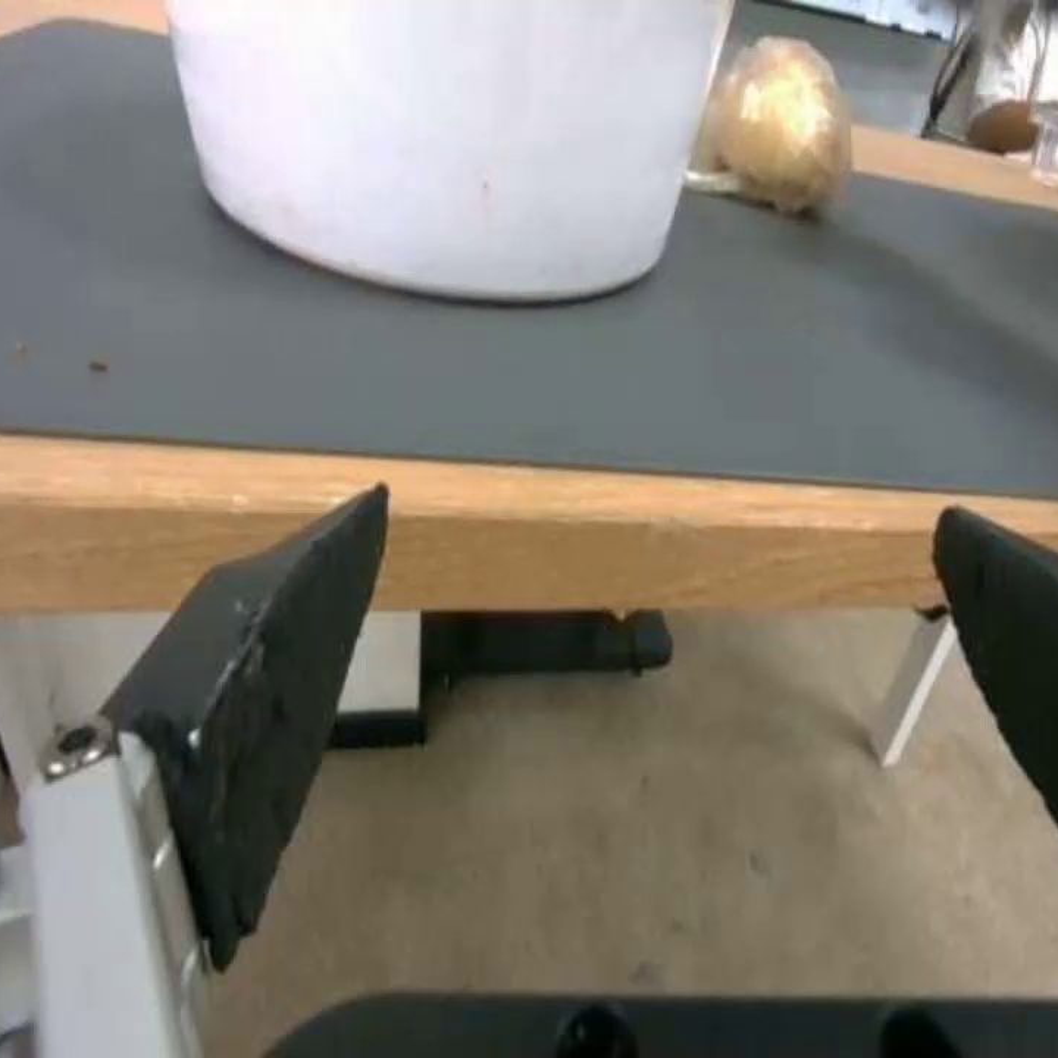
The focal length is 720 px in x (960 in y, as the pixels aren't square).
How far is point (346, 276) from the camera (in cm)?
22.9
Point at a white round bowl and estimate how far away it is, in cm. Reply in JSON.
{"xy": [469, 149], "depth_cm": 20.2}
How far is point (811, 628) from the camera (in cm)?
147.5
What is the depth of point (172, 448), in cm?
15.6
